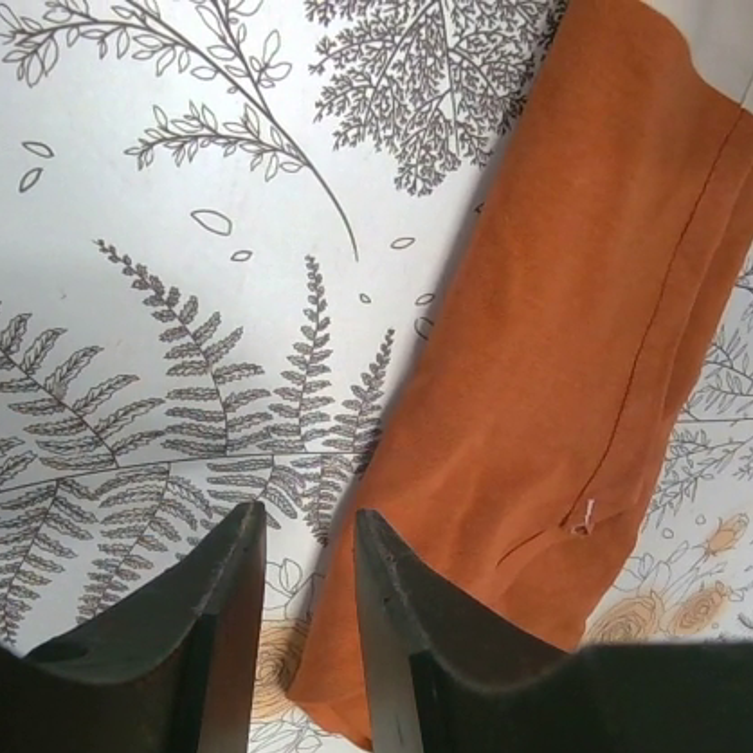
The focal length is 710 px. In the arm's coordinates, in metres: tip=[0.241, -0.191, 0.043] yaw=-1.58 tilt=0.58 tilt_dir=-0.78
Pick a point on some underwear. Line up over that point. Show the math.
Underwear: at (616, 325)
Where the gripper would land: (262, 466)
Gap right in the image: about 0.093 m
Gap up in the image: about 0.028 m
Image right, in the arm's axes = (cos(yaw), sin(yaw)) = (cos(-1.58), sin(-1.58)) = (-0.009, -1.000)
Image up, in the arm's axes = (-sin(yaw), cos(yaw)) = (1.000, -0.009)
Move = gap right * image right + gap up * image up = 0.093 * (-0.009, -1.000) + 0.028 * (1.000, -0.009) = (0.027, -0.093) m
Target = tip + move = (0.241, -0.191) + (0.027, -0.093) = (0.268, -0.284) m
Distance to move = sqrt(0.027^2 + (-0.093)^2) = 0.097 m
Lined up to begin with (within 0.02 m)? 0.097 >= 0.02, so no
